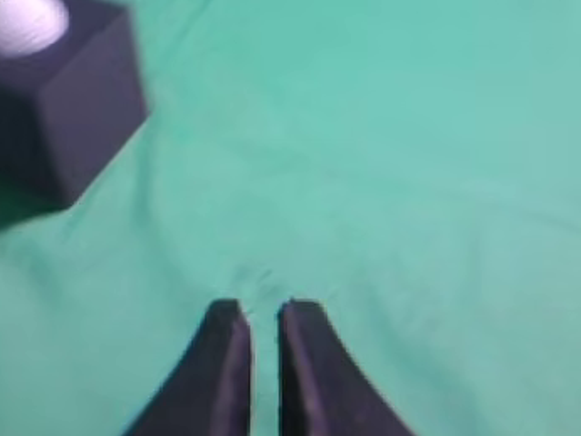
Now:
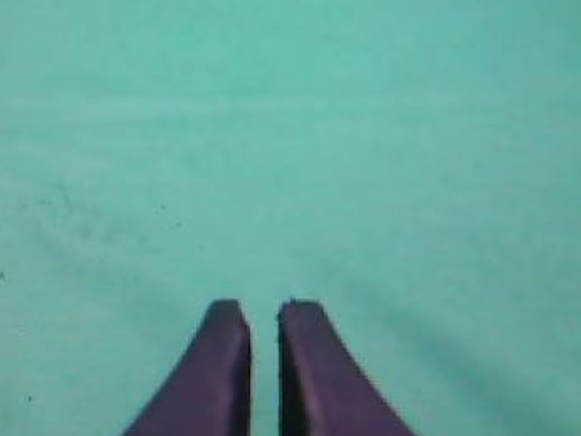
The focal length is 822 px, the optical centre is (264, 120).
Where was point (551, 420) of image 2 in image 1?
out of view
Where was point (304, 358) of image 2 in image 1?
on the gripper
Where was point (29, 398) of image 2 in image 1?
out of view
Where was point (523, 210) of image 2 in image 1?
out of view
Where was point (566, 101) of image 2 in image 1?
out of view
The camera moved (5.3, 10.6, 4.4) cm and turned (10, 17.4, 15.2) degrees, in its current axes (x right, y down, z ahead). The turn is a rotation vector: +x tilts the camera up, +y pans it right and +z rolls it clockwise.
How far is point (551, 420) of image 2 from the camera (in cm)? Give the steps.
In image 1: out of view, so can't triangulate
Depth ≈ 24.4 cm
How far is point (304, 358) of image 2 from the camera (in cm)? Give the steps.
In image 1: it moves with the camera, so can't triangulate
Depth ≈ 9.5 cm
